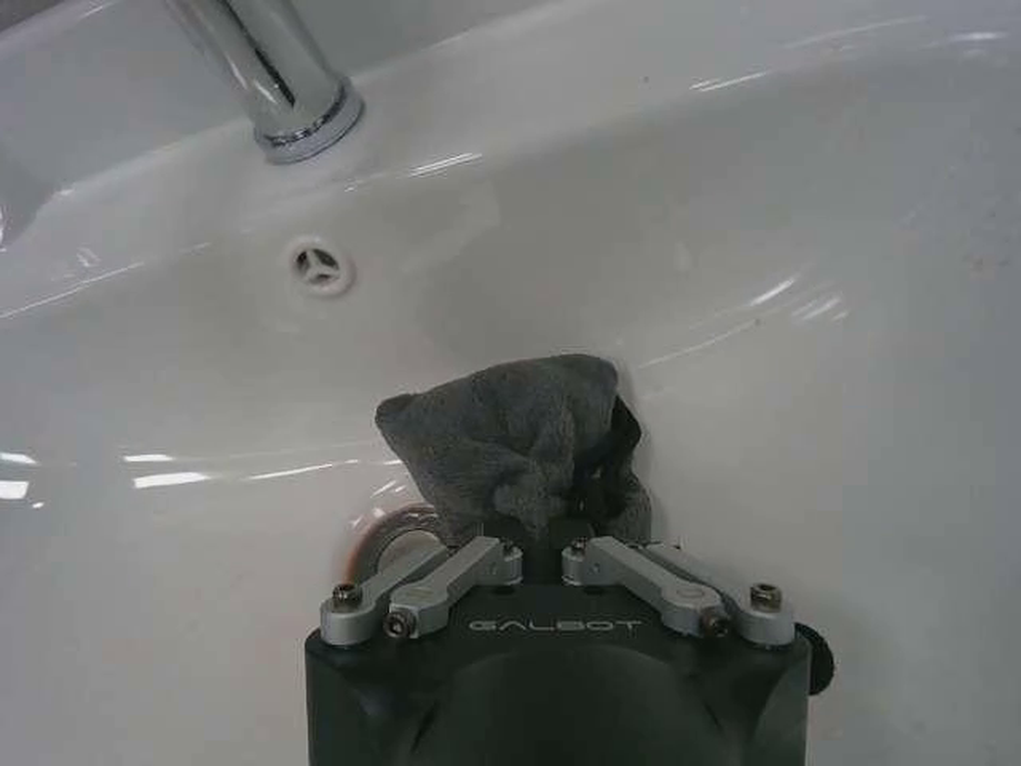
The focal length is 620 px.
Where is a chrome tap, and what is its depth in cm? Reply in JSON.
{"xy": [268, 72], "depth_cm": 23.3}
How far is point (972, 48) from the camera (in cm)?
17.3
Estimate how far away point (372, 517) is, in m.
0.288
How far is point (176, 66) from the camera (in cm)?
28.0
